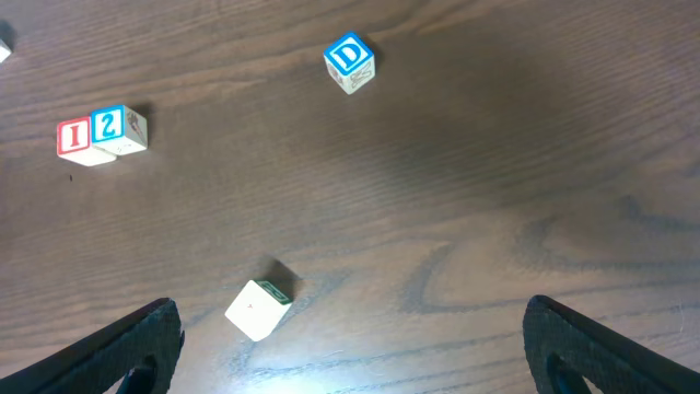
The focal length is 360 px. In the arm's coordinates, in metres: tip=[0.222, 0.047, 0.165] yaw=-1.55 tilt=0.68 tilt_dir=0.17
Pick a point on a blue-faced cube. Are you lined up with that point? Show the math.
Blue-faced cube: pixel (120, 127)
Spot straight below the gripper: (377, 299)
Offset right in the image: about -0.202 m
Offset up in the image: about 0.133 m
Image right, in the arm's axes = (cos(yaw), sin(yaw)) = (cos(-1.55), sin(-1.55)) = (0.021, -1.000)
Image up, in the arm's axes = (-sin(yaw), cos(yaw)) = (1.000, 0.021)
Move = offset right * image right + offset up * image up = -0.202 * (0.021, -1.000) + 0.133 * (1.000, 0.021) = (0.129, 0.205) m
New position = tip + move = (0.222, 0.047) + (0.129, 0.205) = (0.351, 0.252) m
Length of the move = sqrt(0.129^2 + 0.205^2) = 0.242 m
Lined up (within 0.02 m)? 0.242 >= 0.02, so no
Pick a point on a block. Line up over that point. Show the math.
Block: pixel (348, 56)
Spot straight below the gripper: (377, 299)
Offset right in the image: about -0.017 m
Offset up in the image: about 0.183 m
Image right, in the arm's axes = (cos(yaw), sin(yaw)) = (cos(-1.55), sin(-1.55)) = (0.021, -1.000)
Image up, in the arm's axes = (-sin(yaw), cos(yaw)) = (1.000, 0.021)
Move = offset right * image right + offset up * image up = -0.017 * (0.021, -1.000) + 0.183 * (1.000, 0.021) = (0.183, 0.021) m
New position = tip + move = (0.222, 0.047) + (0.183, 0.021) = (0.405, 0.068) m
Length of the move = sqrt(0.183^2 + 0.021^2) = 0.184 m
Lined up to begin with (within 0.02 m)? 0.184 >= 0.02, so no
